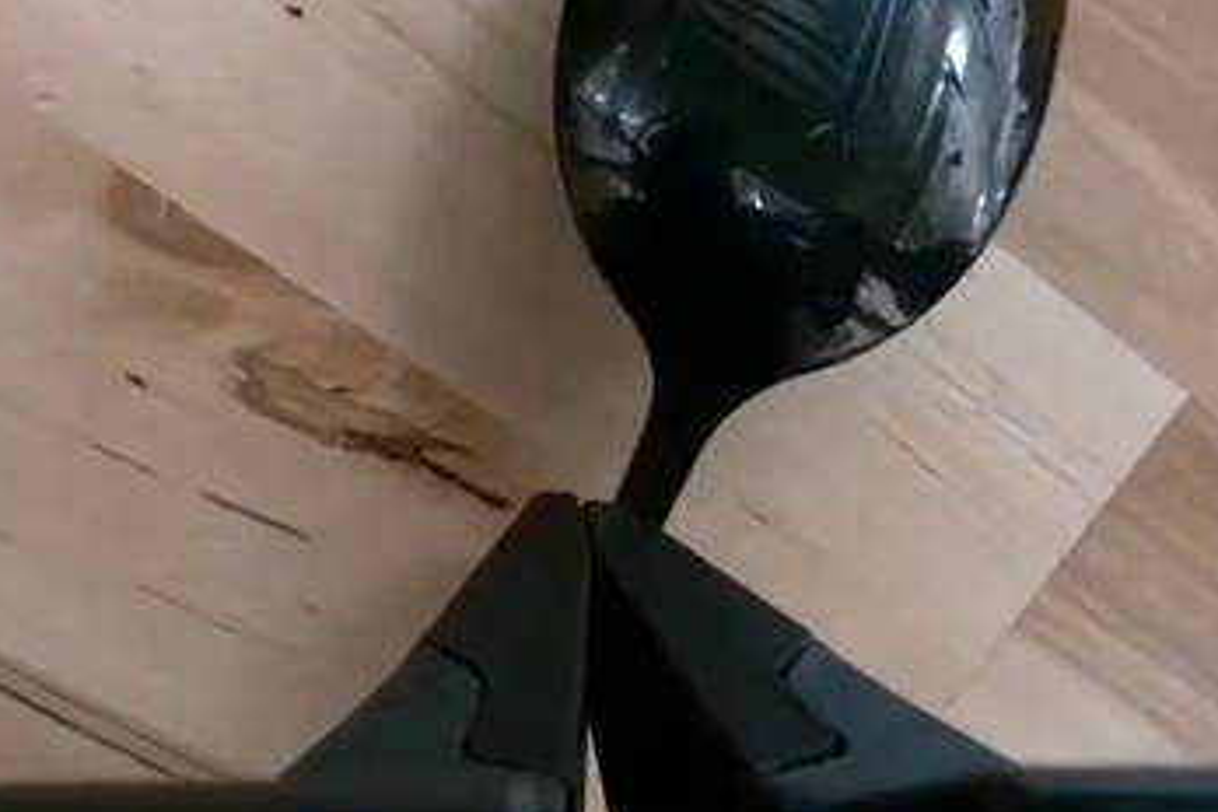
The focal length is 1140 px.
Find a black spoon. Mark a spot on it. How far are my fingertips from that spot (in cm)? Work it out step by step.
Where the fingertips would meet: pixel (597, 534), depth ≈ 10.9 cm
Black spoon: pixel (810, 29), depth ≈ 8.6 cm
Forward = object depth - fingertip depth = 8.6 - 10.9 = -2.3 cm
Right of the fingertips ≈ 1.4 cm
Down from the fingertips ≈ -4.2 cm
Total distance = √(forward² + right² + down²) = √((-2.3)² + 1.4² + (-4.2)²) = 5.0 cm
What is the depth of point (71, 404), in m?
0.099
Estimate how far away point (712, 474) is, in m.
0.108
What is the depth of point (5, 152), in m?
0.095
